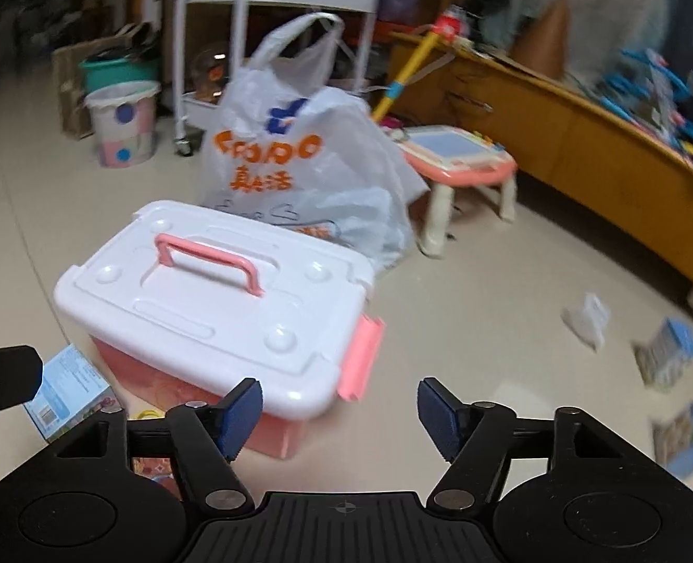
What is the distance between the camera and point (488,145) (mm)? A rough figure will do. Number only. 808
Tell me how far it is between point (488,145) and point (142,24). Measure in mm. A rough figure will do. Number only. 1606
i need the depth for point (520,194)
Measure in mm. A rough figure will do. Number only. 1013
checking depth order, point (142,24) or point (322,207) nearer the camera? point (322,207)
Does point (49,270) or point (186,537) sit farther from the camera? point (49,270)
